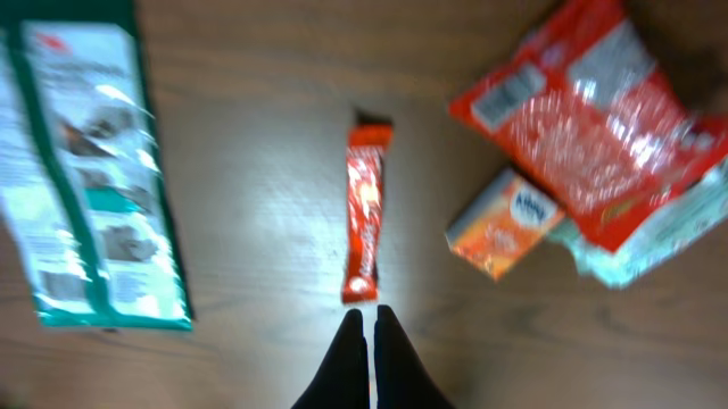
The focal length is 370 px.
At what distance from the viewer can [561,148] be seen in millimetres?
234

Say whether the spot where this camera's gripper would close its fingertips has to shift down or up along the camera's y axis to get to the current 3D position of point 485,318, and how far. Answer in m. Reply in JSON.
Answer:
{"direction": "down", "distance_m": 0.074}

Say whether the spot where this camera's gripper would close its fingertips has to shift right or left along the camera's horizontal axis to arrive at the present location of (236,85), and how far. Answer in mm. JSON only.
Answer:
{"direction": "left", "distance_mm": 87}

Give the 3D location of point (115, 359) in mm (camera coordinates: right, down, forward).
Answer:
(-256, 164, 381)

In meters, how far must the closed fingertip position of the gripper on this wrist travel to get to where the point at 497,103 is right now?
0.193

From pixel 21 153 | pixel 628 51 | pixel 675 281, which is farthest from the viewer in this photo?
pixel 675 281

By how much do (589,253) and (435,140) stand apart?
0.492 ft

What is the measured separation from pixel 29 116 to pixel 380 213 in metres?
0.259

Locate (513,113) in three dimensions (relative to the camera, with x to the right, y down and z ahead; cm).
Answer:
(9.6, -5.7, 23.2)

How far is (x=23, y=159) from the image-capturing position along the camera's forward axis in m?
0.270

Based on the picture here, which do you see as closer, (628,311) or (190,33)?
(190,33)

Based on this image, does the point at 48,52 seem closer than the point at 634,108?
No

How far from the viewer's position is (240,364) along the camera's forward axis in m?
0.378

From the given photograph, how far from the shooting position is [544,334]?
351mm

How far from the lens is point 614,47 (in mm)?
200

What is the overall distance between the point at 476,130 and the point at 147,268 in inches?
11.46

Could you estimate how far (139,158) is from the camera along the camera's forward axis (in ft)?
0.888

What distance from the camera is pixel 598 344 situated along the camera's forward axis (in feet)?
1.164

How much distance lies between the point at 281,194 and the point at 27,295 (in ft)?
0.902

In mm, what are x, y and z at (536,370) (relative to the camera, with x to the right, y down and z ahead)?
(179, 171, 372)

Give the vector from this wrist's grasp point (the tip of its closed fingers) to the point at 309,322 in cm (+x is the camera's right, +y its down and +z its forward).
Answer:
(-4.8, 7.9, 25.6)

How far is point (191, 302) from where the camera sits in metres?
0.344

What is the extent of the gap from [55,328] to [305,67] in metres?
0.363

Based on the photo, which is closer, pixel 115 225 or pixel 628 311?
pixel 115 225

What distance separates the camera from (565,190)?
25.1 cm

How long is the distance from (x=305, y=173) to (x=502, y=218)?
14.9 centimetres

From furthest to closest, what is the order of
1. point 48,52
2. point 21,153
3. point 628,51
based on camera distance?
point 21,153 > point 48,52 > point 628,51
